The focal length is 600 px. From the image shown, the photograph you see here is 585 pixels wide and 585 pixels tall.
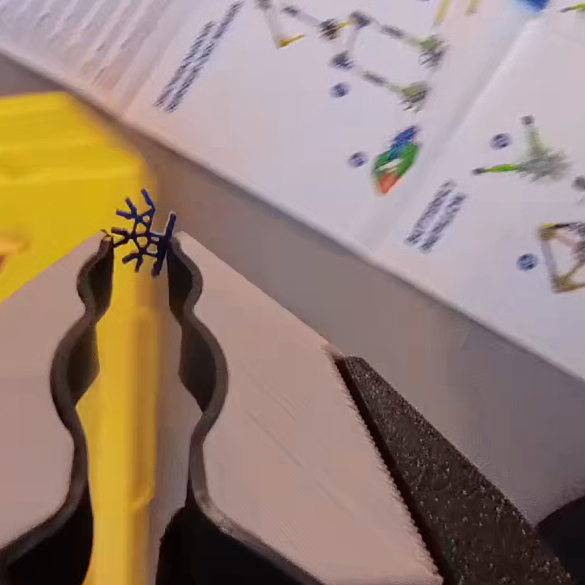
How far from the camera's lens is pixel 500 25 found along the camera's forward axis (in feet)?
1.006

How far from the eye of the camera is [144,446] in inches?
9.79

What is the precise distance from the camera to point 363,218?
29.2 centimetres

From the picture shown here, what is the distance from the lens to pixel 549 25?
1.005ft

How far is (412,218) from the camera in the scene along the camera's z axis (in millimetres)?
293

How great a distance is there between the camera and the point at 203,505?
0.234 feet

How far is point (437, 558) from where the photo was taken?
0.236 ft
